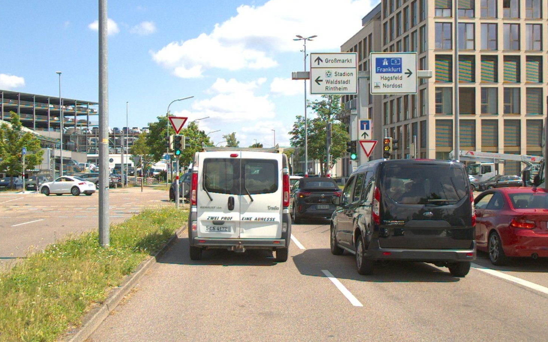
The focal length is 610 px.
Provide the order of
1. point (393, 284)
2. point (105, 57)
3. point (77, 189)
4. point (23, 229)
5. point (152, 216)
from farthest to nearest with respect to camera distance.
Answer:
point (77, 189), point (152, 216), point (23, 229), point (105, 57), point (393, 284)

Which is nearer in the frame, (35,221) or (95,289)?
(95,289)

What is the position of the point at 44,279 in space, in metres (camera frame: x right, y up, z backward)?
(-3.00, -1.36, -7.83)

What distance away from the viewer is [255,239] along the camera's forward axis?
10489 mm

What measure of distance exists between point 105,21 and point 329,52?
17.1 meters

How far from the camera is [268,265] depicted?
1082 cm

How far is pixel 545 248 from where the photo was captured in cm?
1076

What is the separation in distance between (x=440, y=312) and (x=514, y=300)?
54.2 inches

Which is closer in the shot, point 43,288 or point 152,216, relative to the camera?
point 43,288

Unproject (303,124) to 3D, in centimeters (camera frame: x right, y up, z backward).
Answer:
(335, 511, -6954)

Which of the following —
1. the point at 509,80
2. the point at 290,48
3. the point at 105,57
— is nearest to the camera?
the point at 105,57

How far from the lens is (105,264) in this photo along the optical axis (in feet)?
27.6

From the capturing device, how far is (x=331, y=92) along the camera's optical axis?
1051 inches

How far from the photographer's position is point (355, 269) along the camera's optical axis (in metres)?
10.5

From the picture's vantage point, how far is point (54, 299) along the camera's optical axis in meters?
6.34

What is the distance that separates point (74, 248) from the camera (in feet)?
34.0

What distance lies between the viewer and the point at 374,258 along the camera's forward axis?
9382 millimetres

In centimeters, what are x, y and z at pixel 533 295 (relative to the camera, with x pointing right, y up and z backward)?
(354, -162, -843)

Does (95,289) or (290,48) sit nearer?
(95,289)

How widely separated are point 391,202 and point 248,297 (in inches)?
111

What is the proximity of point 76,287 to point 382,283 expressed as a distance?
179 inches

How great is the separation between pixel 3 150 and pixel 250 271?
47.6m

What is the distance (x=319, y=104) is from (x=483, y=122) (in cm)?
1875
